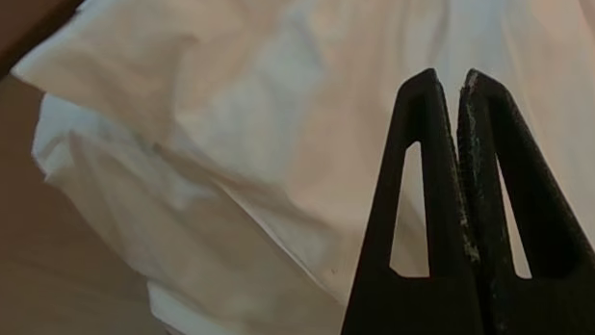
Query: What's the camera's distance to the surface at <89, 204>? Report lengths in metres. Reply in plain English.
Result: Relative to the camera, the surface at <89, 204> sits at a depth of 0.654 metres.
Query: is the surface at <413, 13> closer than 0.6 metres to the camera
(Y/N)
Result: Y
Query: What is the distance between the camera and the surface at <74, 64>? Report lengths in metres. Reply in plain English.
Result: In camera coordinates, the surface at <74, 64> has a depth of 0.435 metres.
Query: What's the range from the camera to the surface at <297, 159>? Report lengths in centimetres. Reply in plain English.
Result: The surface at <297, 159> sits 38.6 centimetres from the camera.
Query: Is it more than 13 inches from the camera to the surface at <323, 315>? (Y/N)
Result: Y
